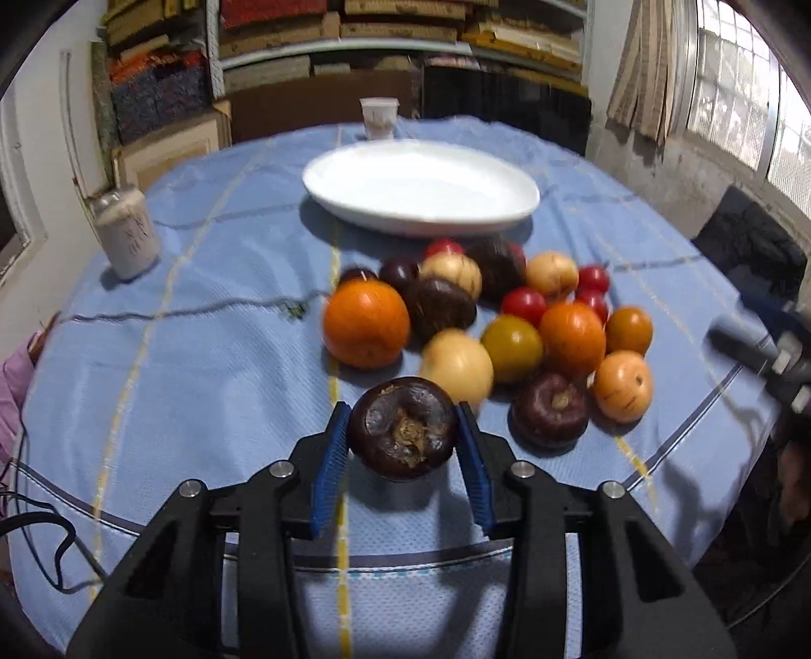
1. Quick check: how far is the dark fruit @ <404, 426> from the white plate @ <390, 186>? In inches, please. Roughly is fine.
12
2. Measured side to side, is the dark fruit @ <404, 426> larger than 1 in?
Yes
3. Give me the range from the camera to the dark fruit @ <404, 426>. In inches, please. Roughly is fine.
4
